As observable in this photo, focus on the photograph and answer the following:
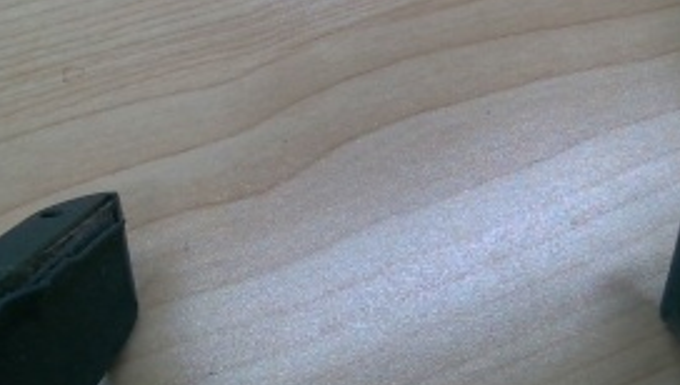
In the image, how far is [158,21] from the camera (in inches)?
5.05

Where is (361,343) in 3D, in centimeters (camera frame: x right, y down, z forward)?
(0.4, 2.7, 9.7)

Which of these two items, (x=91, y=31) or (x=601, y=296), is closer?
(x=601, y=296)

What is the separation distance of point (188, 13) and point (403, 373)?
93mm

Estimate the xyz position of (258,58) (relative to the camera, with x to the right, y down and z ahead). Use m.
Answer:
(-0.018, -0.030, 0.123)

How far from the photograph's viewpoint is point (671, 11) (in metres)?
0.126

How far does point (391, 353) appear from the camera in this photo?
96 mm

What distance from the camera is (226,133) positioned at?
0.115 m

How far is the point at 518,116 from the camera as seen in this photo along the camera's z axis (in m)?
0.115

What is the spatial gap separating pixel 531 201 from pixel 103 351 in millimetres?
80

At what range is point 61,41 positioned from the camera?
0.127 metres

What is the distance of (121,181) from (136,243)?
0.014 meters

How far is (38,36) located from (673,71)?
14.3 cm

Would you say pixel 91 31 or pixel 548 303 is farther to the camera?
pixel 91 31

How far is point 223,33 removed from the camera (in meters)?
0.126

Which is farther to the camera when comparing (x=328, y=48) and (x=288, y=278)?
(x=328, y=48)

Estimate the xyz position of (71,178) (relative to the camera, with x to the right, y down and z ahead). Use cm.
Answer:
(-5.4, -0.3, 11.2)

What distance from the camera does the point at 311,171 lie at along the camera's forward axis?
0.111m

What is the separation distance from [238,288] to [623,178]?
80mm

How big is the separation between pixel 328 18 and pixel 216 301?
0.069 meters

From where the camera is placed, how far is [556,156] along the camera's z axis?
111 mm
